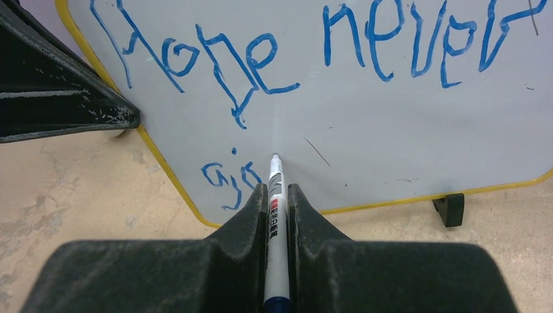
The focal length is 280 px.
Question: Tell me the distance from the camera to the white marker. Not visible? Then just say None.
Answer: 14.9 centimeters

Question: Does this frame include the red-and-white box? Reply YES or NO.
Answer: NO

